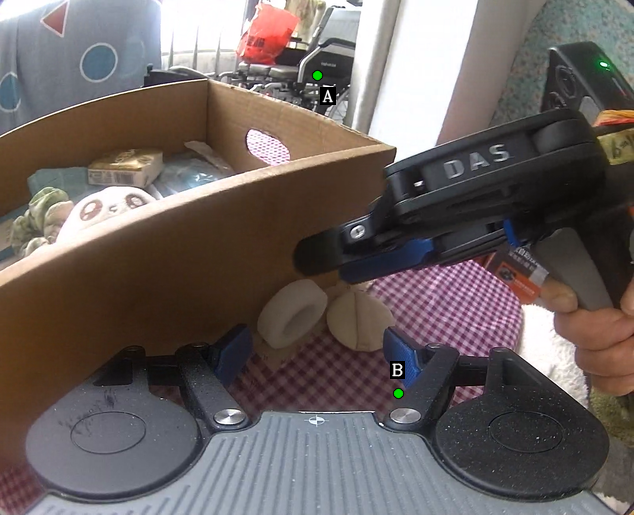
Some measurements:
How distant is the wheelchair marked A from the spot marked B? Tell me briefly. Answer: I'd say 1164mm.
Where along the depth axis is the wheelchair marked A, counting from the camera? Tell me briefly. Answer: It's about 1004mm away.
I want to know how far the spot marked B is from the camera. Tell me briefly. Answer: The spot marked B sits about 177mm away.
